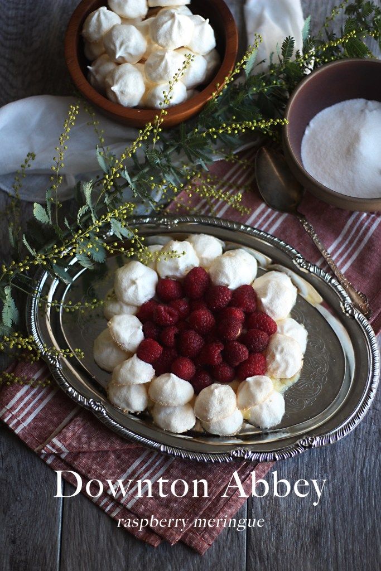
(1) In the real world, how long is the brass spoon? Give it in meters. Round it.
Solution: 0.19
(2) Width of the pile of raspberries please. Give it in meters. Round it.
Solution: 0.11
(3) Teleop here, how wide is the white meringue cookie @ (x=275, y=294) so I can set the jaws? Give it in meters. Round it.
Solution: 0.04
(4) how far the white meringue cookie @ (x=275, y=294) from the spoon handle @ (x=338, y=275)
Give it in meters. Round it.
Solution: 0.08
(5) Where along the depth axis is the white meringue cookie @ (x=275, y=294), counting from the camera? Give it in meters. Round it.
Solution: 0.74
